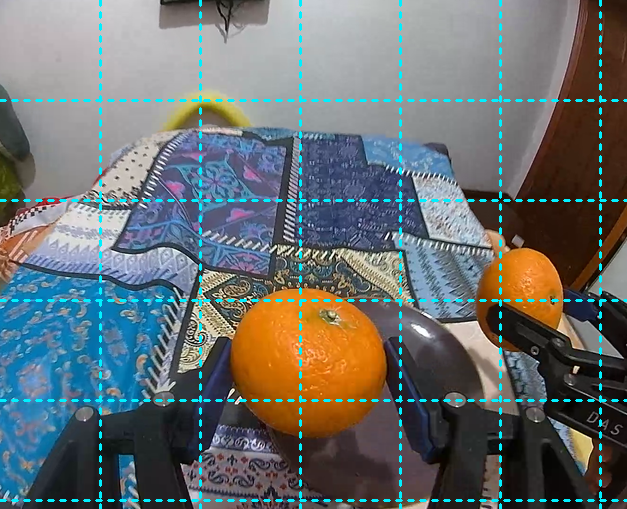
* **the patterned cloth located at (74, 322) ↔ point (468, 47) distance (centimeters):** 172.1
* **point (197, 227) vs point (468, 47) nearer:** point (197, 227)
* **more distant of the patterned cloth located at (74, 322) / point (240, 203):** point (240, 203)
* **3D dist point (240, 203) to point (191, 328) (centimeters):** 19.1
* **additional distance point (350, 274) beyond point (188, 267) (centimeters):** 5.5
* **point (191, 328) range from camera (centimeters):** 24.0
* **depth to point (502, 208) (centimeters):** 181.6
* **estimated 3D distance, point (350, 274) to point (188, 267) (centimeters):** 17.6
